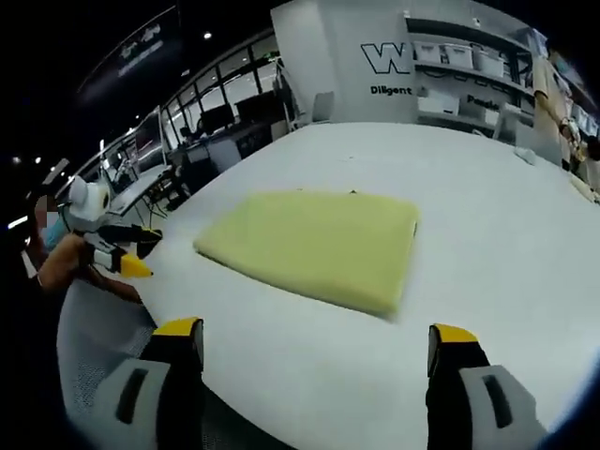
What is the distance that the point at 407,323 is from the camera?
174 millimetres

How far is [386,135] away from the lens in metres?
0.679

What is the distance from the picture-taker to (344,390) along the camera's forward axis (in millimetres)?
138

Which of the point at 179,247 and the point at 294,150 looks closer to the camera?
the point at 179,247

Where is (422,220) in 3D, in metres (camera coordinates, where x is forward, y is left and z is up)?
(0.283, -0.180, 0.022)

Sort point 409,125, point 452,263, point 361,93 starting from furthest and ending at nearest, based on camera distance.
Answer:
1. point 361,93
2. point 409,125
3. point 452,263

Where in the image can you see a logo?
(398,61)

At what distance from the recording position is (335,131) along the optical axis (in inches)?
33.24

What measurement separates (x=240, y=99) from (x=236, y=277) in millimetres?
4279

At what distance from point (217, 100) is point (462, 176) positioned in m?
4.842

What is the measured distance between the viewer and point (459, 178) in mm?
358

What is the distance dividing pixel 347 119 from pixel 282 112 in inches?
35.07

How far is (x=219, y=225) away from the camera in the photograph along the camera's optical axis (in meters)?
0.389

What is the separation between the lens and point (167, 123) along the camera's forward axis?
4229mm

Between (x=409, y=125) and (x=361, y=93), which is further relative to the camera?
(x=361, y=93)

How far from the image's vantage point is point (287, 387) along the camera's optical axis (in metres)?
0.149

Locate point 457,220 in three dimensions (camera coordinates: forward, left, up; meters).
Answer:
(0.264, -0.244, 0.023)

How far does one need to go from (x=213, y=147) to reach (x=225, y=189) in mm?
1964
